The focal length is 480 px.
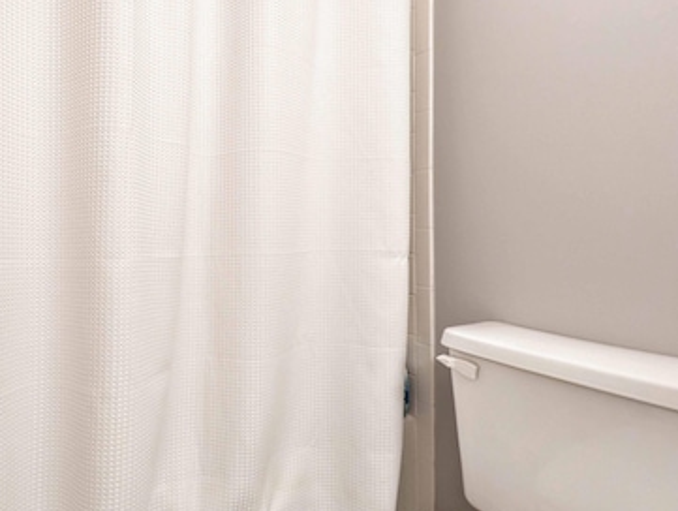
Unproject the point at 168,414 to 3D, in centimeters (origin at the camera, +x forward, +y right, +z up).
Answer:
(84, -32, -29)

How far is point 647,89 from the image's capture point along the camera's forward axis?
0.84 metres

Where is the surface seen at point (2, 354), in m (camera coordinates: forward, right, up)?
(0.65, -0.52, -0.15)

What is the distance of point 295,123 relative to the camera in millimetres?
961

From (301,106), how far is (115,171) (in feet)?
1.39

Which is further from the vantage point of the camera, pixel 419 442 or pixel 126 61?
pixel 419 442

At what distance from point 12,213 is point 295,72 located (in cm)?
59

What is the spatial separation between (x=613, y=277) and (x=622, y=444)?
0.87 feet

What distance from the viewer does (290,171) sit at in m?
0.96

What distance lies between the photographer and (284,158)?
94 centimetres

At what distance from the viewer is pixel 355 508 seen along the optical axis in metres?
1.06

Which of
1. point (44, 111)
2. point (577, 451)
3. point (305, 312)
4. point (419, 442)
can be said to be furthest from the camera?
point (419, 442)

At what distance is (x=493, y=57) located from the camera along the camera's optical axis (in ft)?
3.39

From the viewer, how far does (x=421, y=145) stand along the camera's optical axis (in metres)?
1.17

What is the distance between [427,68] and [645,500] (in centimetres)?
88

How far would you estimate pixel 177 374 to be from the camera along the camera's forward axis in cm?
85

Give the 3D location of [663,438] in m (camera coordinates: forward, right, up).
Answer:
(0.72, 0.40, -0.23)

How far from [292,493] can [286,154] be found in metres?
0.69

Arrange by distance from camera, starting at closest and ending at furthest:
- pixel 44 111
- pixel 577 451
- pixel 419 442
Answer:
pixel 44 111 → pixel 577 451 → pixel 419 442

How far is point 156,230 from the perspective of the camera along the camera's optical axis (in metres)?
0.78

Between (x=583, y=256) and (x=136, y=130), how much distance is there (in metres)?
0.79

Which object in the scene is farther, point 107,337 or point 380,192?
point 380,192

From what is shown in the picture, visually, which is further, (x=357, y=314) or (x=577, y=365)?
(x=357, y=314)
